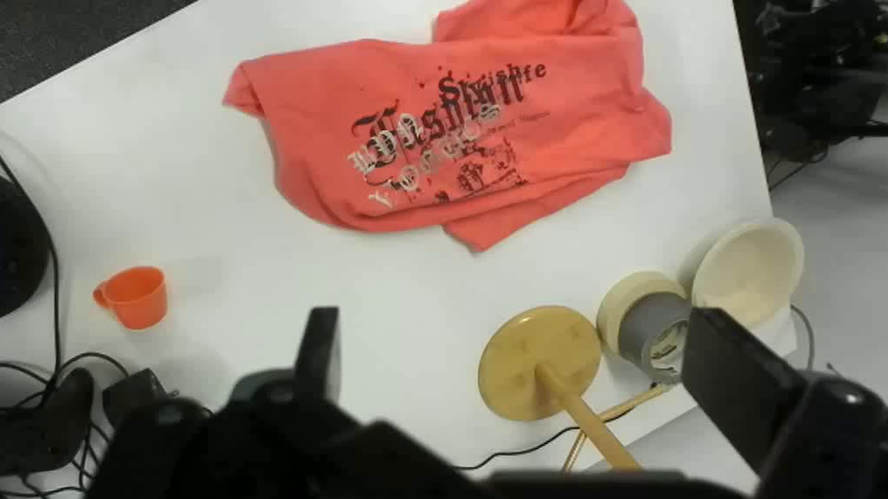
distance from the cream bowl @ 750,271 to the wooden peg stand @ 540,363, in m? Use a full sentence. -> The Euclidean distance from the cream bowl @ 750,271 to the wooden peg stand @ 540,363 measures 0.287 metres.
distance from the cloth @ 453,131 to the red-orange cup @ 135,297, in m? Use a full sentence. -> The Euclidean distance from the cloth @ 453,131 to the red-orange cup @ 135,297 measures 0.357 metres.
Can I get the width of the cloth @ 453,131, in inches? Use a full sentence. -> From the image, the width of the cloth @ 453,131 is estimated at 9.3 inches.
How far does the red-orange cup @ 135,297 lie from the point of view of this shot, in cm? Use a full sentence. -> The red-orange cup @ 135,297 sits 62.9 centimetres from the camera.
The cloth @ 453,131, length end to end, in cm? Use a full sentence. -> In real life, the cloth @ 453,131 is about 39.8 centimetres long.
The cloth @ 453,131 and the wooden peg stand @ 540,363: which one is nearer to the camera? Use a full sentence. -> Between the cloth @ 453,131 and the wooden peg stand @ 540,363, the one that comes first in depth is the cloth.
